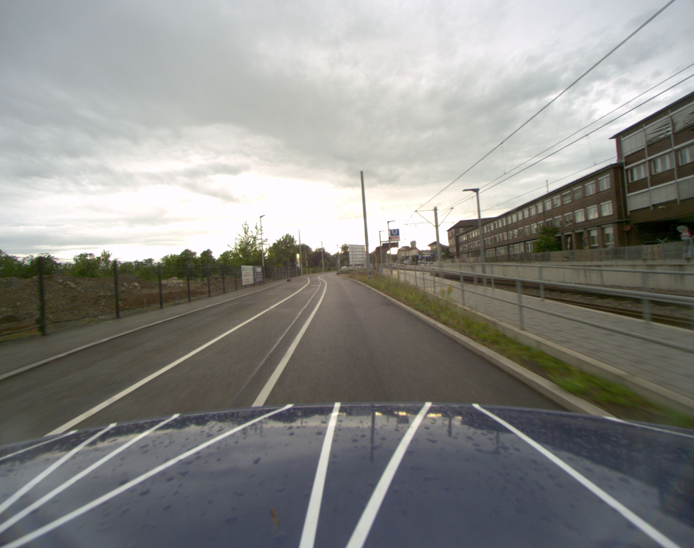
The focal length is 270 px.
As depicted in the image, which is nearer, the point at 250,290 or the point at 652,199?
the point at 250,290

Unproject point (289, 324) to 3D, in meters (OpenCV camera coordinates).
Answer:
(-1.75, 1.51, 8.06)

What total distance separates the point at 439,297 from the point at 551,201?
195ft

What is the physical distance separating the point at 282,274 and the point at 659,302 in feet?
124

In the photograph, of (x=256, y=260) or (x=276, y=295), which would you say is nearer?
(x=276, y=295)

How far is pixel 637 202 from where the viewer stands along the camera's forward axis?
37221mm

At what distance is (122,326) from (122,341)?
2.40 m

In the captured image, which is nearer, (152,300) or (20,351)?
(20,351)

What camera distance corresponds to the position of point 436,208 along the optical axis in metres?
27.9

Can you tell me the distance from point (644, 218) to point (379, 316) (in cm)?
4772

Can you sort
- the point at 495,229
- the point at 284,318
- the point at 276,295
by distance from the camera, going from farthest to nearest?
1. the point at 495,229
2. the point at 276,295
3. the point at 284,318

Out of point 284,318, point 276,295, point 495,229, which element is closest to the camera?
point 284,318

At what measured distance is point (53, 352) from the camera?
229 inches

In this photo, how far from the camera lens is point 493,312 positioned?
22.4 feet

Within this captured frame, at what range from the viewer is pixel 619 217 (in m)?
39.2

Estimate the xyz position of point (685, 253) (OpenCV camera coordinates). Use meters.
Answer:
(34.85, -2.09, 29.00)

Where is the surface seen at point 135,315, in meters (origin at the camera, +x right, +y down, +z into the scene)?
(-8.54, 1.69, 10.56)

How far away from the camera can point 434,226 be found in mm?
27908

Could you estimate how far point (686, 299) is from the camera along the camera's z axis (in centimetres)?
1048

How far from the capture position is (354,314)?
31.5 feet

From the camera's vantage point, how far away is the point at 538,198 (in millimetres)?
56386

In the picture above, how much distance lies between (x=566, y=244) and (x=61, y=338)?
64190mm

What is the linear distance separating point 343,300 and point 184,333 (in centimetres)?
737
